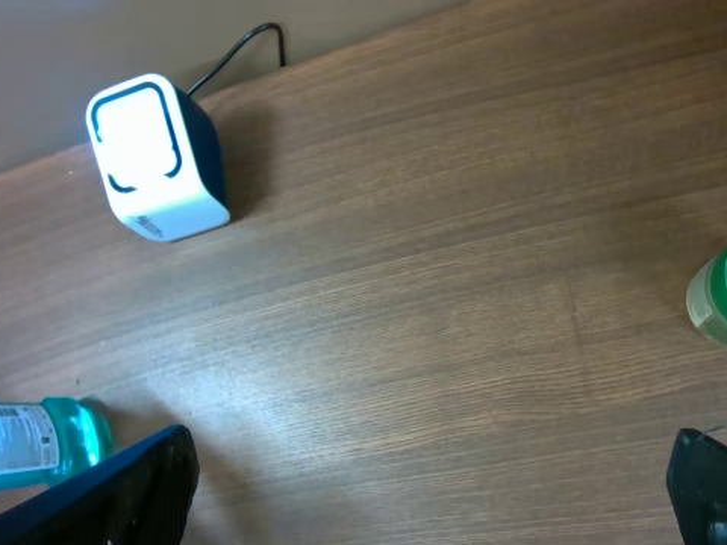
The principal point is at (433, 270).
Relative to the point where the closed fingertips meet, find the position of the white label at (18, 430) along the camera axes x right, y down, z forward. Give the answer in mm. (-319, 88, 280)
